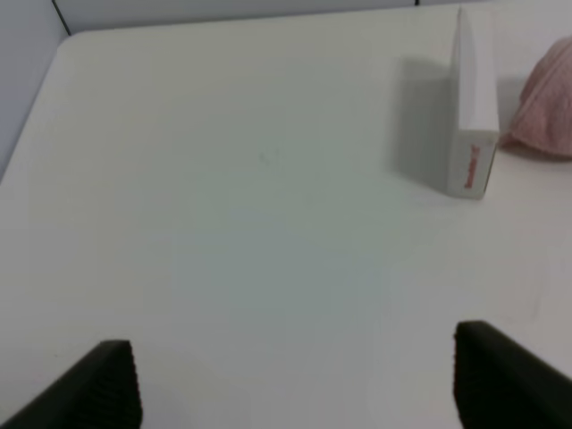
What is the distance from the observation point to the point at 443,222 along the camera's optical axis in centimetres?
42.1

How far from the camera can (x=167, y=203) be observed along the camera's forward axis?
17.60 inches

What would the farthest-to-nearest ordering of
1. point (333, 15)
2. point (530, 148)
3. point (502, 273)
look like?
point (333, 15) > point (530, 148) > point (502, 273)

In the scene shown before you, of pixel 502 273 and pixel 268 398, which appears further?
pixel 502 273

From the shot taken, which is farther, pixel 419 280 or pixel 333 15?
pixel 333 15

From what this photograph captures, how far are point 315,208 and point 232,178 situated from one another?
0.079m

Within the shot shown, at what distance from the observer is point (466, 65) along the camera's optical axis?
0.426 m

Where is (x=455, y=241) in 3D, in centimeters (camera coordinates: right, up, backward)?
(12.3, -1.8, -40.9)

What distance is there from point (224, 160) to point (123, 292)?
5.74 inches

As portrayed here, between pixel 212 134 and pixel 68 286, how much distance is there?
0.183 m

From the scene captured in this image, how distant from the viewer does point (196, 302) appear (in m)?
0.387

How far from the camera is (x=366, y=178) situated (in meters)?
0.453

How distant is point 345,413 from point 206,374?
92 mm

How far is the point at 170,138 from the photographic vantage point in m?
0.495

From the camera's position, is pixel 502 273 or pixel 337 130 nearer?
pixel 502 273

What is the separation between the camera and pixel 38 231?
43.4 cm

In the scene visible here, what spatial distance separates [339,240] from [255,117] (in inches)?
6.35

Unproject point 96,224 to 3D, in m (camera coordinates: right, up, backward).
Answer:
(-0.155, -0.005, -0.436)

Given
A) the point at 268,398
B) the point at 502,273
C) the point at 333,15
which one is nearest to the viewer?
the point at 268,398

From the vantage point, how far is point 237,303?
1.264ft

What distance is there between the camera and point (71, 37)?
60.3 centimetres

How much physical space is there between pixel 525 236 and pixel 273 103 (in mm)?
254

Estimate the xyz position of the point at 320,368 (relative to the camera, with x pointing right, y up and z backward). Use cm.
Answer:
(1.9, -9.8, -35.3)
